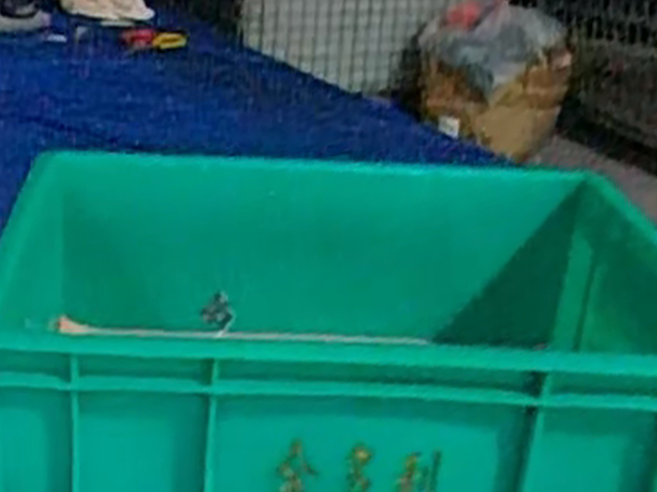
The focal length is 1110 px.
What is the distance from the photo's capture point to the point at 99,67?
1593 mm

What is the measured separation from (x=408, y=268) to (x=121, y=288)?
0.224 meters

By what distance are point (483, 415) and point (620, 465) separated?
82 mm

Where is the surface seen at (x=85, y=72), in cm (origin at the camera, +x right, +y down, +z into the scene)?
(-35.1, -25.2, 158.0)

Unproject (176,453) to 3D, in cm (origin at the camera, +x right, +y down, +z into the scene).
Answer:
(-7.5, 10.3, 54.6)

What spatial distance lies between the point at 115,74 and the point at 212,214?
33.18 inches

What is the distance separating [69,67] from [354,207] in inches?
34.26

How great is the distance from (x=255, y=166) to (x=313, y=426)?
0.282m

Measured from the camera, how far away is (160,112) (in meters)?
1.619

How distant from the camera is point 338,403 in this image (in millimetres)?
542

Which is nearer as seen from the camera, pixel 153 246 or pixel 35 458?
pixel 35 458

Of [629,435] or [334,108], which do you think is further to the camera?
[334,108]

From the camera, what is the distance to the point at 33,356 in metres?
0.505

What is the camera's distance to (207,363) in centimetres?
52.0

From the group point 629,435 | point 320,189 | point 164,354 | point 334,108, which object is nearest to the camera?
point 164,354

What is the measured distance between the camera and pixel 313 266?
0.861 metres

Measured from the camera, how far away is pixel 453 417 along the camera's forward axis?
0.554 m

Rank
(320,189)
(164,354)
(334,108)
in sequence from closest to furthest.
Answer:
(164,354), (320,189), (334,108)

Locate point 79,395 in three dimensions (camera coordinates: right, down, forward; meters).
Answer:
(-0.119, 0.072, 0.521)

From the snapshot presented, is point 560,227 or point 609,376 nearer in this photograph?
point 609,376

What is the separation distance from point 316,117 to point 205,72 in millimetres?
219

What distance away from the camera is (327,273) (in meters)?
0.867

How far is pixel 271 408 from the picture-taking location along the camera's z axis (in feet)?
1.773
